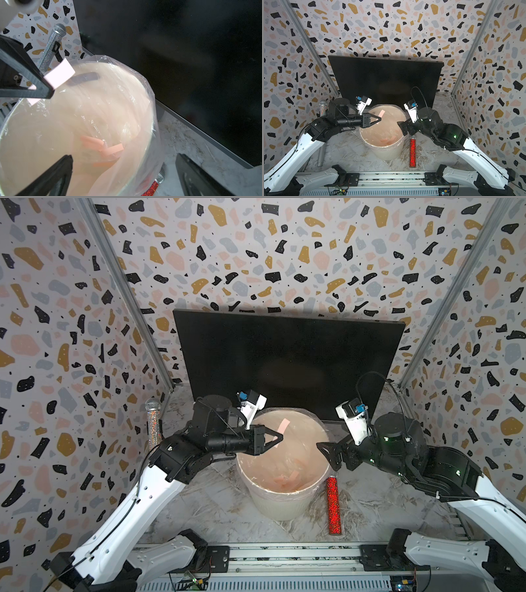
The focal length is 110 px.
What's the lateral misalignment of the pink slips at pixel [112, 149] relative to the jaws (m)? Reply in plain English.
Best guess: 0.045 m to the left.
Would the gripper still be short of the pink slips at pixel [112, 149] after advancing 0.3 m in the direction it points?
No.
